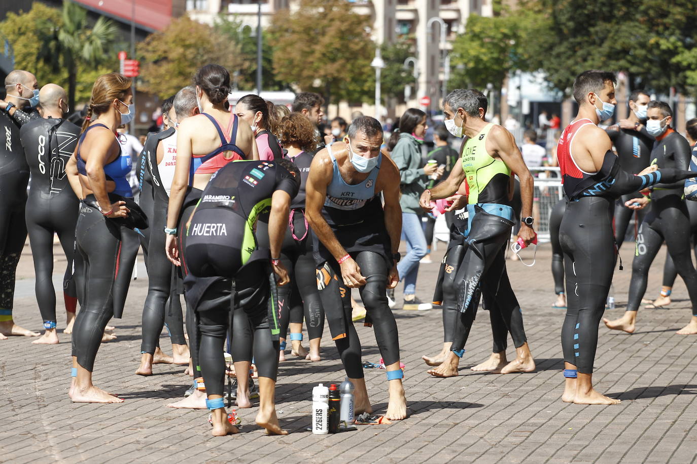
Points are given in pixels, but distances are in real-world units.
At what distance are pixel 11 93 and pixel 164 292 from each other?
12.4 ft

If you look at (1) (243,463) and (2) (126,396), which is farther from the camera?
(2) (126,396)

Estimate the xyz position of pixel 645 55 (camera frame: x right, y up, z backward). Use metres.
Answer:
(9.83, 5.85, -69.25)

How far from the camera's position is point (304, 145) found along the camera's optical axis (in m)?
16.1

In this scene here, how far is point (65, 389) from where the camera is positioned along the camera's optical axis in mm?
14539

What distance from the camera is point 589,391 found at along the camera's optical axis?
44.4 feet

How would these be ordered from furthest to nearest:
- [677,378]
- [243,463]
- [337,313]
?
1. [677,378]
2. [337,313]
3. [243,463]

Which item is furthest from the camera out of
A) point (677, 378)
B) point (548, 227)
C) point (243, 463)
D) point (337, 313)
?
point (548, 227)

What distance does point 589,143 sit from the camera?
43.4 feet

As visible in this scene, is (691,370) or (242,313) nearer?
(242,313)

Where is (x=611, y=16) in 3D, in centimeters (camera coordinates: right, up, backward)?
(916, 751, -7300)

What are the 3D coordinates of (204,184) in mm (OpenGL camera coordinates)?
(-872, 288, -12695)

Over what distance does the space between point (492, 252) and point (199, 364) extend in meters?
3.97

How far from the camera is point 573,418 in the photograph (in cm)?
1273

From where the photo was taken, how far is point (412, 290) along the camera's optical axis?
24187mm

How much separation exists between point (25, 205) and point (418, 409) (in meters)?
6.84

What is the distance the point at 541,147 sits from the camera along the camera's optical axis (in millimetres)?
40656

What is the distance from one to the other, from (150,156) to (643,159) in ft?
24.4

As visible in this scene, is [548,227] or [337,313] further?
[548,227]

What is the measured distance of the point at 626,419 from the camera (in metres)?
12.7

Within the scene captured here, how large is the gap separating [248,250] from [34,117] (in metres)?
7.87

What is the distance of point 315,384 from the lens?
593 inches

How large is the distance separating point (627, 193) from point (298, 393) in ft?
9.23
